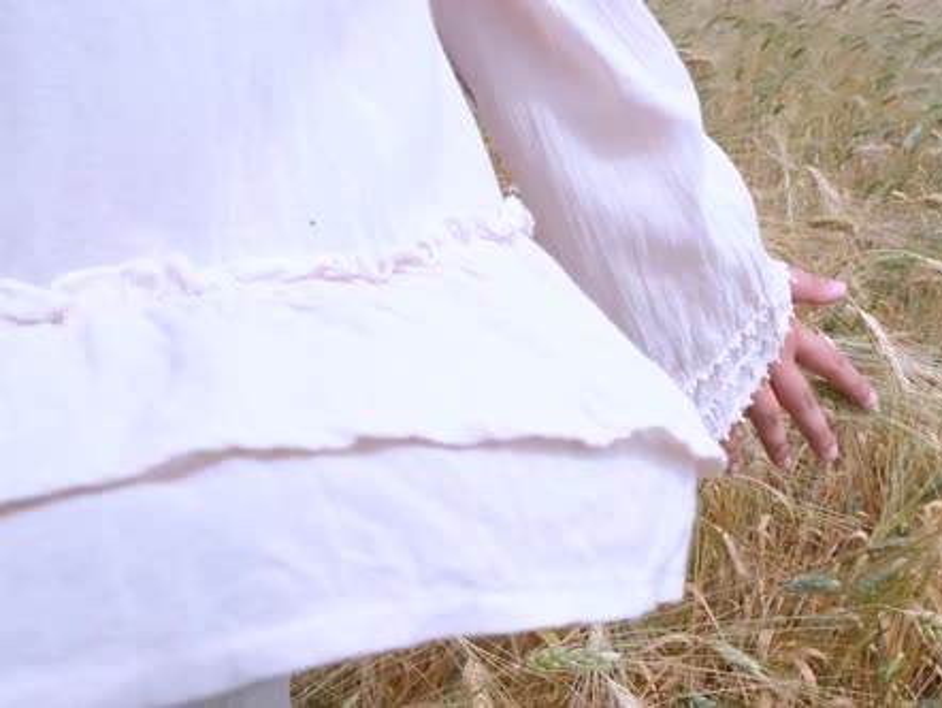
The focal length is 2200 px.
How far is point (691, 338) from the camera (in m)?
1.335
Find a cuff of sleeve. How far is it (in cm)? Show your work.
Pixel: (744, 359)
Edges: (706, 427), (789, 269)
Size in pixels = sqrt((789 - 706)^2 + (427 - 269)^2) = 178 px
True size: about 11.0 cm
Distance from the camera = focal length * true size / size in pixels = 2200 * 11.0 / 178 = 136.0 cm
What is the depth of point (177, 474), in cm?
93.4
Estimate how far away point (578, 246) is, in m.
1.299
